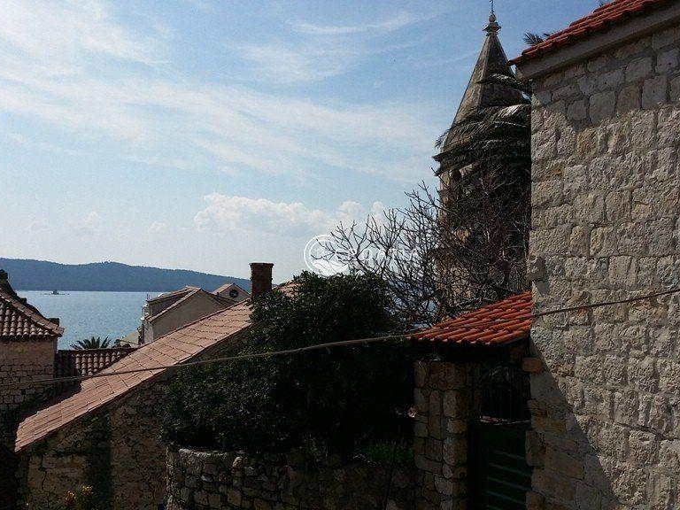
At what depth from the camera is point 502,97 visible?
1432 centimetres

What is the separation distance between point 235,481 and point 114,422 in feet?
18.0

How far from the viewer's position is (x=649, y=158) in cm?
527

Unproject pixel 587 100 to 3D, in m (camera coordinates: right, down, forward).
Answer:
(2.24, -1.40, 5.85)

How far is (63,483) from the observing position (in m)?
13.6

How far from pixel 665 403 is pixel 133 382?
1175 cm

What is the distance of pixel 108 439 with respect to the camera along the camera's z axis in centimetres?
1376

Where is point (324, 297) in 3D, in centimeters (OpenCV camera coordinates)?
(-23, 66, 1001)

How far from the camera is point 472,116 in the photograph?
14.9m

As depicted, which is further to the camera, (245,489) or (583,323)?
(245,489)

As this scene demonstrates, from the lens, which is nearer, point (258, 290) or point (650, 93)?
point (650, 93)

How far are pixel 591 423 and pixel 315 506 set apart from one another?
431cm

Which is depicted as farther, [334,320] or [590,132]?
[334,320]

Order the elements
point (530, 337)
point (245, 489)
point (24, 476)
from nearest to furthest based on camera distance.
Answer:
point (530, 337) → point (245, 489) → point (24, 476)

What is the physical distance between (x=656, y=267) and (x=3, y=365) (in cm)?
1742

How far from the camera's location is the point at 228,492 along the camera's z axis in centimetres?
946

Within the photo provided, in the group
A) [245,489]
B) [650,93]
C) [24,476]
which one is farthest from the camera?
[24,476]

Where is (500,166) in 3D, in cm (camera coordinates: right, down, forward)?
(351, -194, 1417)

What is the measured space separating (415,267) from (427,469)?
6995 millimetres

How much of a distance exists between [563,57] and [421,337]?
10.9ft

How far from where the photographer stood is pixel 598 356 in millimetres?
5636

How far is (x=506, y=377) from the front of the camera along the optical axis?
8.98 meters

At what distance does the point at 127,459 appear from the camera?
13.8 m
